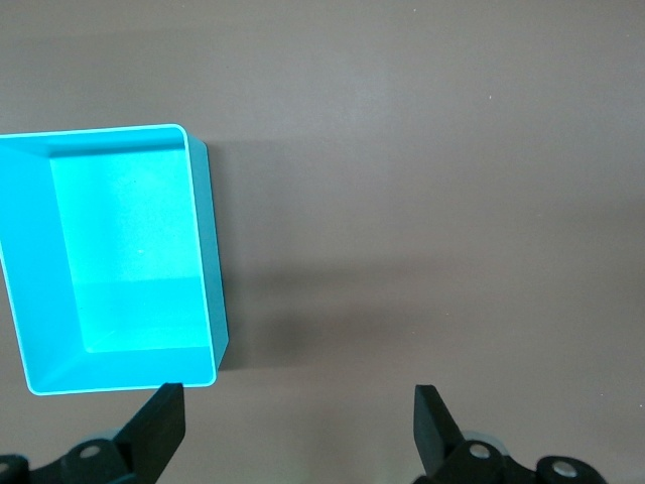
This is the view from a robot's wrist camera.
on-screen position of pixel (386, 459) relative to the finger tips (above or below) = Below.
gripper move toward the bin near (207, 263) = Left: 0.139 m, then up: 0.012 m, then forward: 0.326 m.
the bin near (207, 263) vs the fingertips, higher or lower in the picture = Higher.
